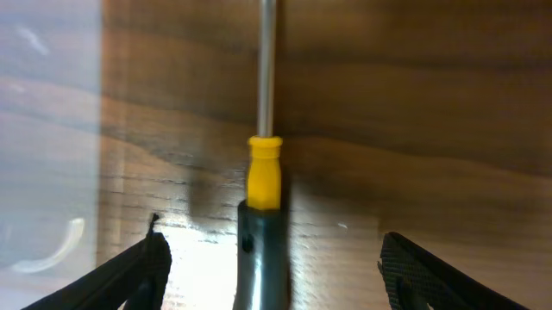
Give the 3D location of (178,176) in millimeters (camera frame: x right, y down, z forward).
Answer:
(-37, 9, 109)

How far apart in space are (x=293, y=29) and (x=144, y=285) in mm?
93

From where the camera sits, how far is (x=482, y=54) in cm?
9.3

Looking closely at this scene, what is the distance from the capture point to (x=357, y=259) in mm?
112

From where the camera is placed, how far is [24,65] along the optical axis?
0.104 metres

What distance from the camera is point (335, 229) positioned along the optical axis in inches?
4.31

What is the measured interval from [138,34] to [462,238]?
143 millimetres

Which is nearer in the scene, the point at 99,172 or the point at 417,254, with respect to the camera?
the point at 417,254

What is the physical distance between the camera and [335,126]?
10.1cm

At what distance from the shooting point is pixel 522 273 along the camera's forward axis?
0.108 m

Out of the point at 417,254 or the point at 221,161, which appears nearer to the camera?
the point at 417,254

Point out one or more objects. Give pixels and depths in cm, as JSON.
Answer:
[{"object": "container wall", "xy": [47, 129], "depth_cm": 10.9}, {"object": "screwdriver", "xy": [262, 186], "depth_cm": 9.5}]

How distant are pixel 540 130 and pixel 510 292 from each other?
0.064 m

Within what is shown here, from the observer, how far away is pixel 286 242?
11.2 centimetres

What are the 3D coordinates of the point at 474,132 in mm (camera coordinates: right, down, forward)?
(71, -8, 98)

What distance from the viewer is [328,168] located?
4.11 inches

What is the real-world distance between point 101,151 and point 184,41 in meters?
0.054

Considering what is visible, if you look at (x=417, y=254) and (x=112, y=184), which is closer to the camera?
(x=417, y=254)
